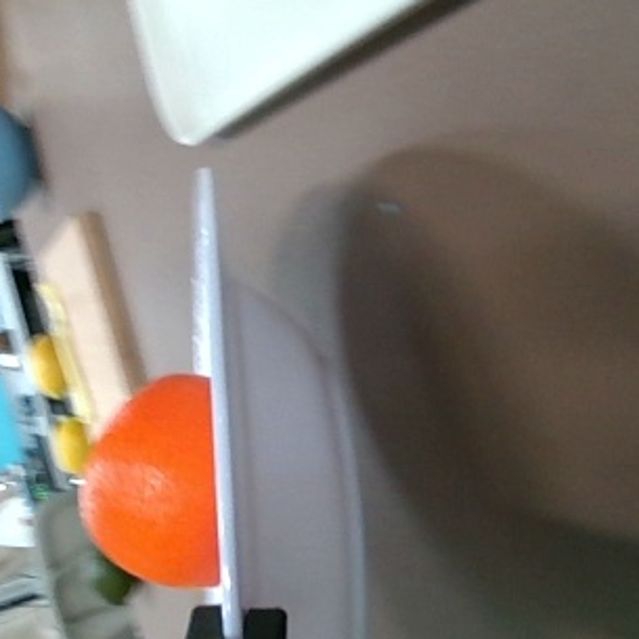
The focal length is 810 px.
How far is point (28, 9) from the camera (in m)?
0.694
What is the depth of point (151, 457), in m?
0.233
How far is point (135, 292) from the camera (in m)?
0.611
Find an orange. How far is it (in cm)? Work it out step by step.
Location: (147, 497)
Endpoints: (143, 389), (151, 582)
Size in pixels = sqrt((151 - 143)^2 + (582 - 389)^2) = 193 px
Physical size ≈ 5.9 cm
Distance from the camera = focal length * physical size / size in pixels = 810 * 5.9 / 193 = 24.8 cm
